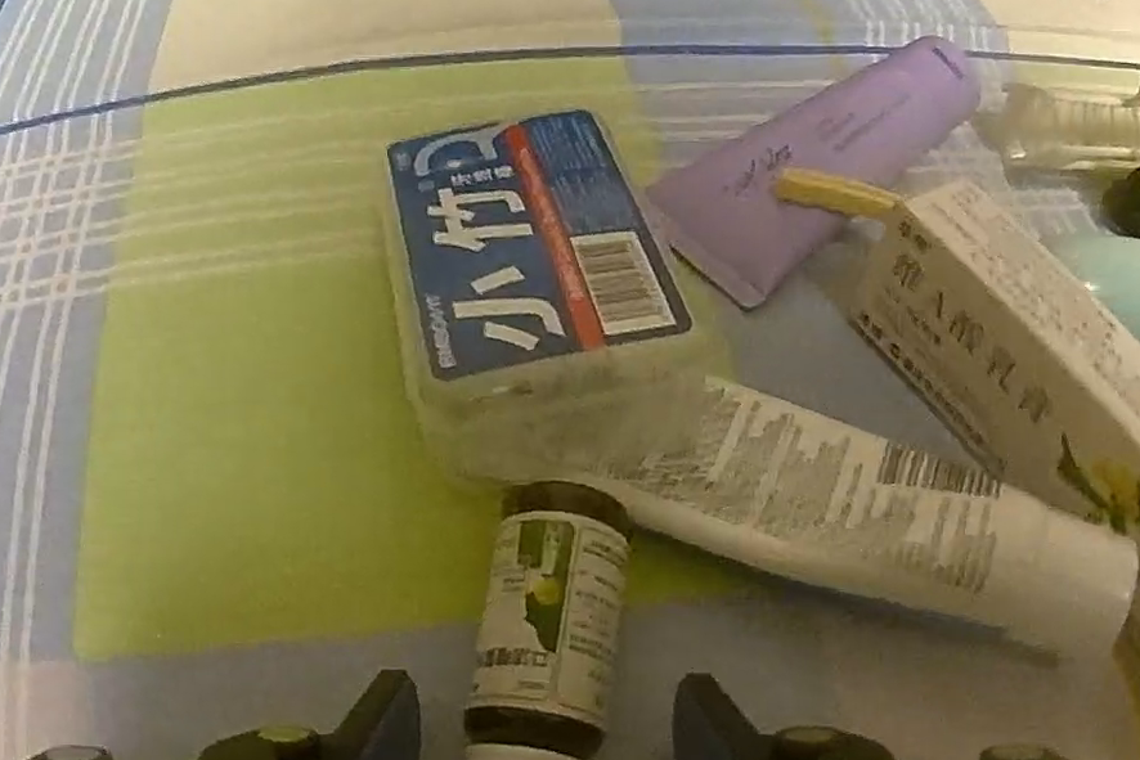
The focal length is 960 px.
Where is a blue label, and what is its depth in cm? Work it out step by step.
Location: (537, 261)
Endpoints: (403, 265), (644, 218)
Apparent size = sqrt((644 - 403)^2 + (265 - 218)^2) = 246 px
Real size ≈ 4.9 cm
Depth = focal length * real size / apparent size = 960 * 4.9 / 246 = 19.1 cm
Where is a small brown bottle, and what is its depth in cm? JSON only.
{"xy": [543, 610], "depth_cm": 15.8}
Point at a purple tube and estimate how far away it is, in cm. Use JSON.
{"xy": [838, 158], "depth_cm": 23.5}
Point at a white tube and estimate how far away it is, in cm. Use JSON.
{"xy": [884, 520], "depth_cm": 17.7}
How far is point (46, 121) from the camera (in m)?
0.254
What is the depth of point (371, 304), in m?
0.222
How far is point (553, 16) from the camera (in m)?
0.283
